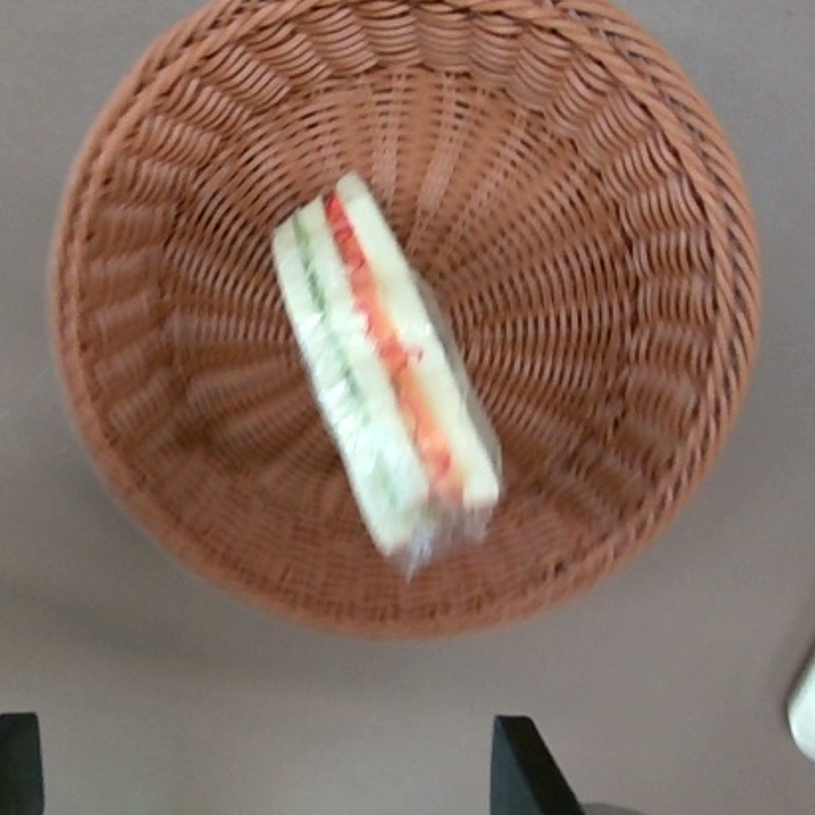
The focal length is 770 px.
If we cropped this photo down to only its left half, would the part of the basket seen at (x=562, y=321) still be in it?
Answer: No.
Would the horizontal pixel coordinate of the centre be smaller than that of the basket seen at (x=562, y=321)?
Answer: Yes.
